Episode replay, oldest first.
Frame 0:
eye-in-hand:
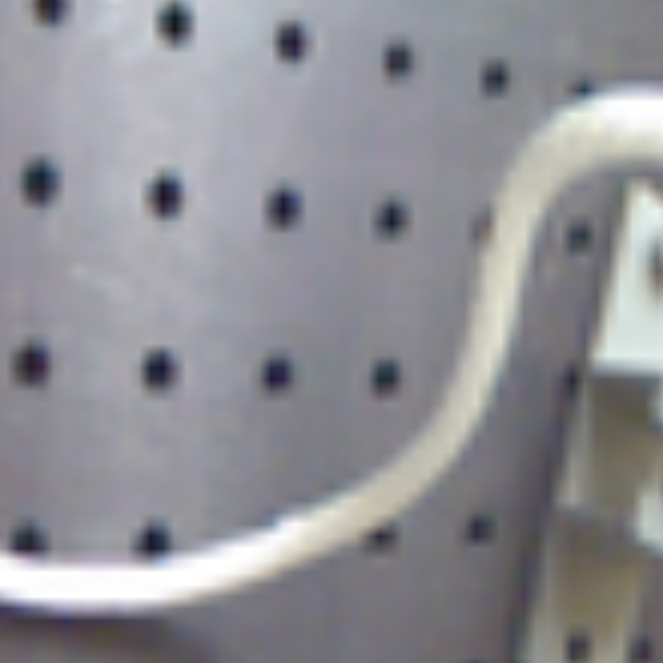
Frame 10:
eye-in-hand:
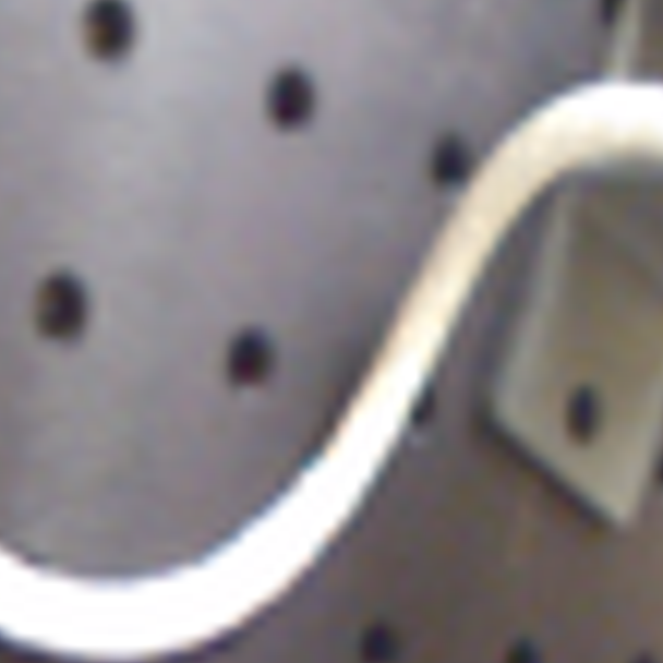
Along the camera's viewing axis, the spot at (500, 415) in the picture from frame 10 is 17.1 cm out.
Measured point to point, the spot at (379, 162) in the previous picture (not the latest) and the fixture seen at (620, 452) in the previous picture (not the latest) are 7.4 cm apart.
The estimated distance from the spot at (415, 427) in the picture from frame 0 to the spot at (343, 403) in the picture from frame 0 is 1.8 cm.
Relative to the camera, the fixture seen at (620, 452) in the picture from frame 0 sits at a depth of 27.9 cm.
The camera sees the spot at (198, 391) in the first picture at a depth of 24.2 cm.
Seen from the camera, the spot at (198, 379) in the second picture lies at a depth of 15.2 cm.
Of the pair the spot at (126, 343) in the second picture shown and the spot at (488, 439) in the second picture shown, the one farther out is the spot at (488, 439) in the second picture shown.
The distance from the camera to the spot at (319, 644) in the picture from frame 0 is 25.6 cm.
